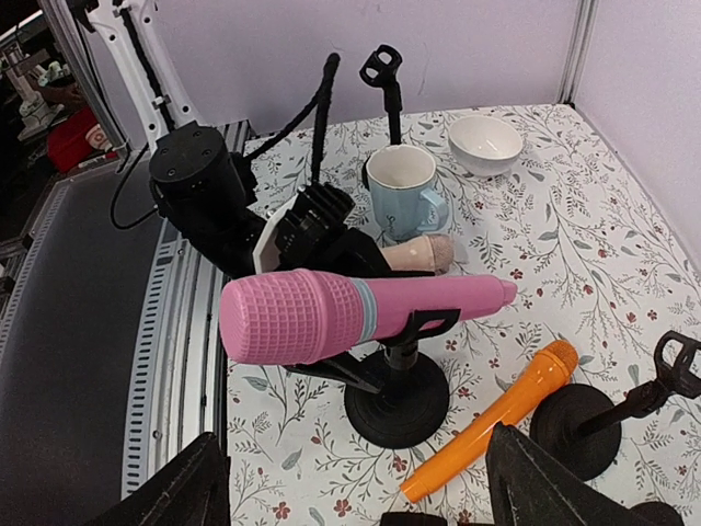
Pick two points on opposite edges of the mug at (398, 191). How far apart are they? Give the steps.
Physical size ≈ 7.6 cm
Edge pixels: (371, 199), (433, 183)
Size in the image = √((433 − 371)² + (199 − 183)²) = 64 px
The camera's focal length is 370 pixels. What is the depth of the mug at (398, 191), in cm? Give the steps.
Depth = focal length × physical size ÷ size in the image = 370 × 7.6 ÷ 64 = 43.9 cm
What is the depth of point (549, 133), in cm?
62.6
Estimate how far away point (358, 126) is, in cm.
67.5
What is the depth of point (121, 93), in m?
0.618
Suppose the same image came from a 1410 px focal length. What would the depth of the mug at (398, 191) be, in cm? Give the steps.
Depth = focal length × physical size ÷ size in the image = 1410 × 7.6 ÷ 64 = 167.4 cm
